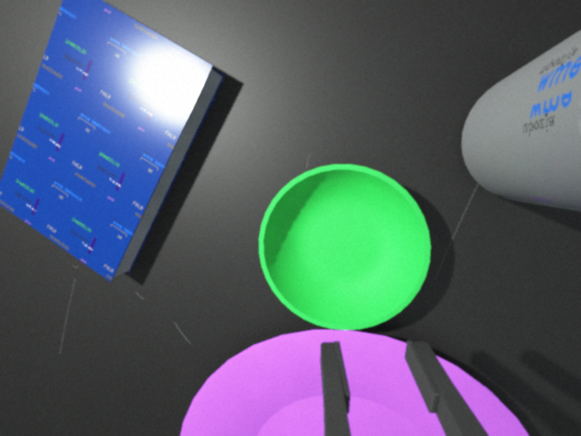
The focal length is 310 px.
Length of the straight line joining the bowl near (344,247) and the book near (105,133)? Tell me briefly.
The distance is about 182 mm.

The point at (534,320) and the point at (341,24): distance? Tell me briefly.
About 222 mm apart.

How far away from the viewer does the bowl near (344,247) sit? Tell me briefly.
Maybe 210 mm.

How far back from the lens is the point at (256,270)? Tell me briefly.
The depth is 229 mm.

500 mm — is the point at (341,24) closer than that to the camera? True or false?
True.

